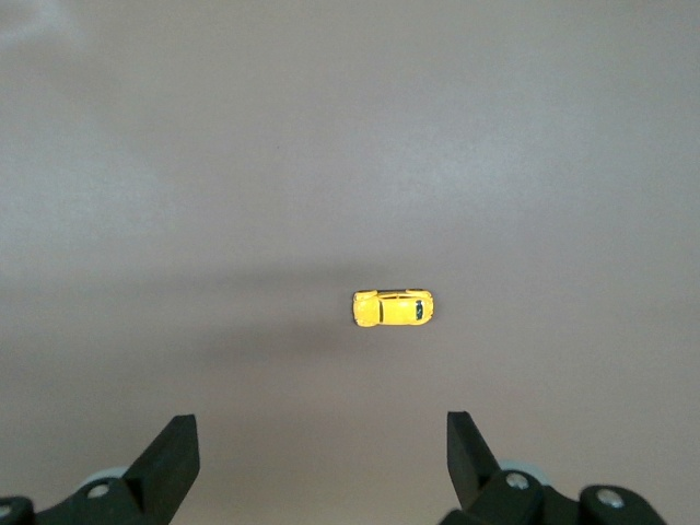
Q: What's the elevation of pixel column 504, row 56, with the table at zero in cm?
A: Pixel column 504, row 56 is 0.0 cm above the table.
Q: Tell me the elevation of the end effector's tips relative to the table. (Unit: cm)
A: The tool tip's height over the table is 42.2 cm.
